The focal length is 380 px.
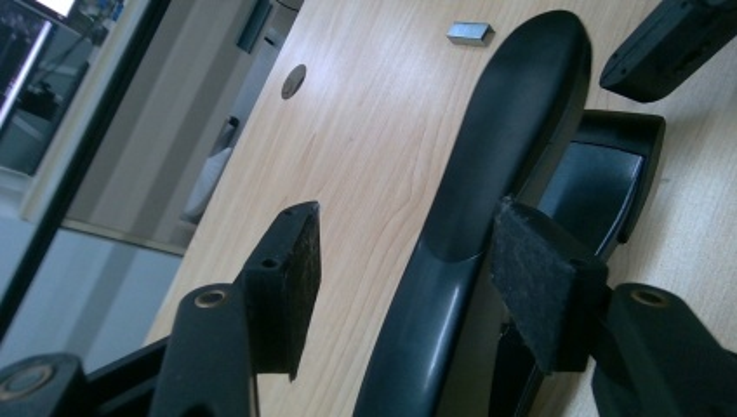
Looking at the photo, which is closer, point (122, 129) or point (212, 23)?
point (122, 129)

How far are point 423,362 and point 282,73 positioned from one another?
1.549 ft

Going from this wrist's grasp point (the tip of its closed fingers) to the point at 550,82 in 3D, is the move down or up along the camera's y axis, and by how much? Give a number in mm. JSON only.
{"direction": "up", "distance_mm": 47}

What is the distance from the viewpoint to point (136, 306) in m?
1.348

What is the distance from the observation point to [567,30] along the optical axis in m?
0.120

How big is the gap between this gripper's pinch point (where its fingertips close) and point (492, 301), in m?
0.035

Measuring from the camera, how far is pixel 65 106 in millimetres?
1399

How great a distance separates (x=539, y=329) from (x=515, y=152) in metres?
0.056

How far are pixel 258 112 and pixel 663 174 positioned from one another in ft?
1.543

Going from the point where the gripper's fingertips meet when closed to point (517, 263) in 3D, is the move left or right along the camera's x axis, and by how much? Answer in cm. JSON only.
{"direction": "right", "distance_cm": 2.5}

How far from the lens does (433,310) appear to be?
12.3 centimetres

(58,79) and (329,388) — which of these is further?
(58,79)

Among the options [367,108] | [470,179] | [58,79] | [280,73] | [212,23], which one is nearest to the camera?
[470,179]

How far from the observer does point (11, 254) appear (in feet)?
3.598

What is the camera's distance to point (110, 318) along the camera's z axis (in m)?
1.305

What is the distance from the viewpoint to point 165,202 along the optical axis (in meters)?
1.383

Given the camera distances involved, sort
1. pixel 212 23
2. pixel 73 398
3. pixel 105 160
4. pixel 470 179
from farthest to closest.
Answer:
pixel 212 23 > pixel 105 160 > pixel 470 179 > pixel 73 398

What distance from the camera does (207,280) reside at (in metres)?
0.449

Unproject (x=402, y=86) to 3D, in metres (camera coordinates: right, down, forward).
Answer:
(0.028, -0.105, 0.322)

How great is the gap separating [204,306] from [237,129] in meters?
2.114

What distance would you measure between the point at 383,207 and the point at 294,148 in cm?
16.8

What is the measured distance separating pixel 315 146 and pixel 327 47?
0.138 meters

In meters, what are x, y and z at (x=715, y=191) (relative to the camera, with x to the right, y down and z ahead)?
(0.146, -0.007, 0.157)

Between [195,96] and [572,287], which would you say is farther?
[195,96]

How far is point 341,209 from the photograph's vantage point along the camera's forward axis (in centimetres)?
32.3

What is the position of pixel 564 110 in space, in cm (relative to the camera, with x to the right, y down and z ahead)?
(6.2, -3.1, 12.0)

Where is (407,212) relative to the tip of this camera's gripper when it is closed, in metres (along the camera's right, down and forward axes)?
(0.018, -0.004, 0.157)
